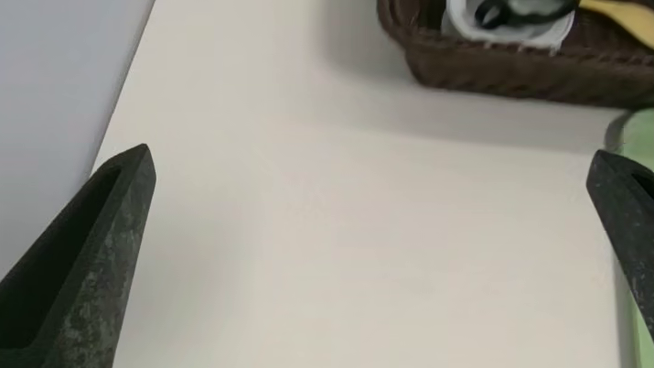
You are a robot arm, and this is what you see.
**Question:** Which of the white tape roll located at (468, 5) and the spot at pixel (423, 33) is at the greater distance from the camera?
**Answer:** The white tape roll located at (468, 5)

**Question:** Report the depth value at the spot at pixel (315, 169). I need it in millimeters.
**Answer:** Approximately 480 millimeters

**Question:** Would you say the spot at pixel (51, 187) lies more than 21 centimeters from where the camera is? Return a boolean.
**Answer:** True

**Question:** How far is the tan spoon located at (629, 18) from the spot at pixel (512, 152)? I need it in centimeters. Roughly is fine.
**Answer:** Approximately 17 centimeters

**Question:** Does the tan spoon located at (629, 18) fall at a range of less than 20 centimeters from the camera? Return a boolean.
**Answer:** False

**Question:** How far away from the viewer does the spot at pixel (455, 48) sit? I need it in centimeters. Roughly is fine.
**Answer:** Approximately 41 centimeters

